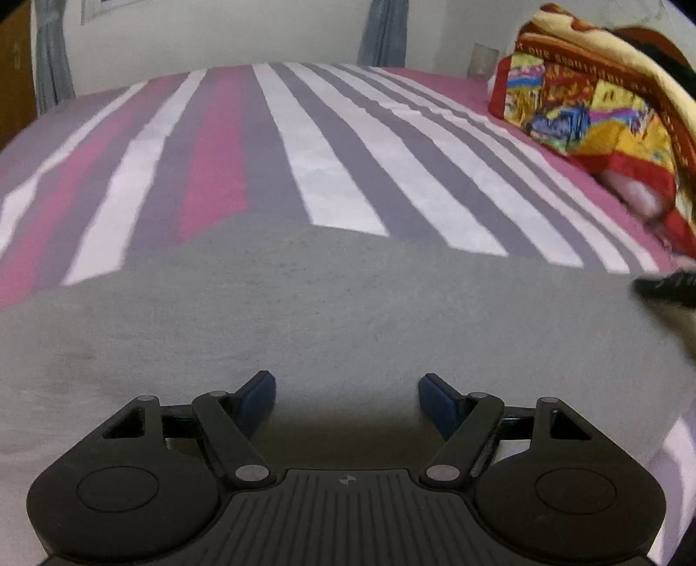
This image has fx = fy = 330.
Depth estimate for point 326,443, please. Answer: Approximately 12.9 cm.
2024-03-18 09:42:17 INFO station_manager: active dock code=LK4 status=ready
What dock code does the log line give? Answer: The dock code is LK4.
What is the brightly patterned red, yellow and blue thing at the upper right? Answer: It is a bundle of colourful patterned fabric.
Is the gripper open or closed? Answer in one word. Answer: Open
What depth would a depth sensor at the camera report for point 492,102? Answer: Approximately 69.4 cm.
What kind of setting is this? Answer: A bed in a bedroom
